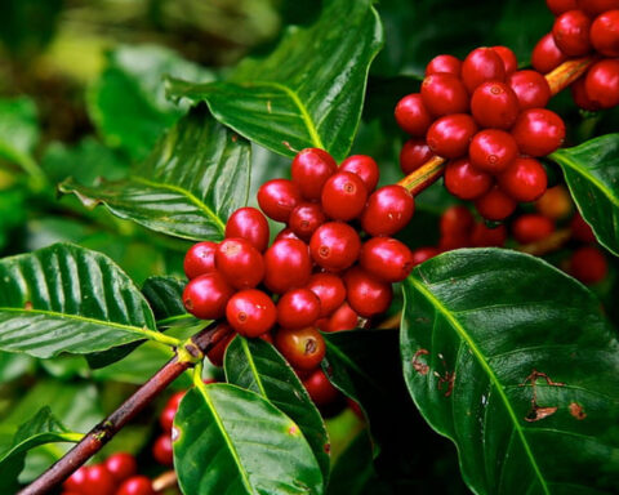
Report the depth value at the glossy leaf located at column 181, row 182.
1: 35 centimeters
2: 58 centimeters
1
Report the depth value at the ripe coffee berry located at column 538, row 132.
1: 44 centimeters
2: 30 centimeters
2
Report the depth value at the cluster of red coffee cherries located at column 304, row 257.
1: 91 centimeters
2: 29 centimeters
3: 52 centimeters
2
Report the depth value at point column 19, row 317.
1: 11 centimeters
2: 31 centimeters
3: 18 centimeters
2
